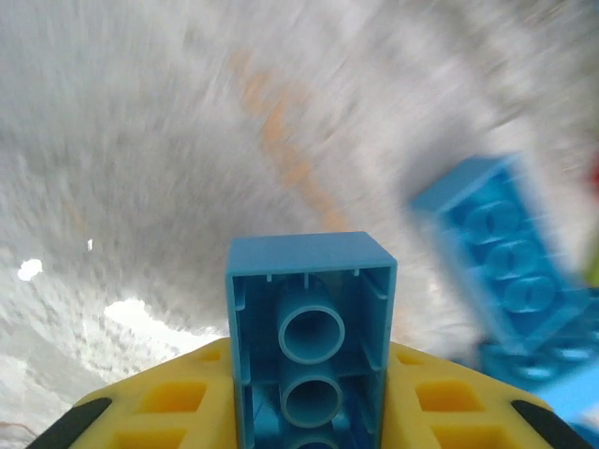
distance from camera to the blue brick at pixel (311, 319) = 8.0 cm
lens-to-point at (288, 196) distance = 12.4 cm
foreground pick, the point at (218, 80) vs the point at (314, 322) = the point at (314, 322)
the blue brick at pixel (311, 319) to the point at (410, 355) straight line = 2.3 cm
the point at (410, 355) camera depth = 8.0 cm
